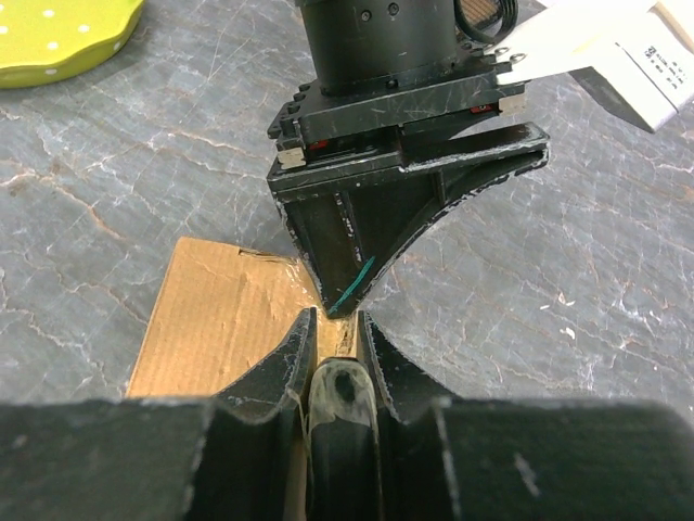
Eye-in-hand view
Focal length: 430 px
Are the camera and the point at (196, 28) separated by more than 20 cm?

yep

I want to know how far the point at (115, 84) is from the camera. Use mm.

317 mm

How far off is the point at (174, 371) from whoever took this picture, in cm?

18.8 cm

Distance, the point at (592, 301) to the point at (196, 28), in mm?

388 mm

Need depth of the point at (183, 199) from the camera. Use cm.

28.1 cm

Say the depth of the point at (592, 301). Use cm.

30.4 cm

